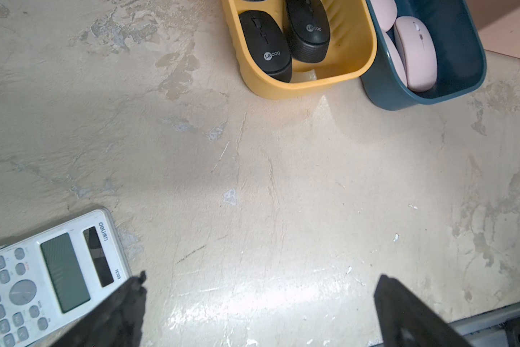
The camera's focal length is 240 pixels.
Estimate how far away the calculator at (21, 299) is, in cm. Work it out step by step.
Real span ~ 7.7 cm
Edges: (0, 247), (38, 339)
Apparent span = sqrt((38 - 0)**2 + (339 - 247)**2) = 100 px
Distance from the camera = focal length * real span / apparent span = 240 * 7.7 / 100 = 18.5 cm
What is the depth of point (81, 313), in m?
0.21
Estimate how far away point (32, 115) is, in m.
0.23
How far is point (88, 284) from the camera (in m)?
0.21
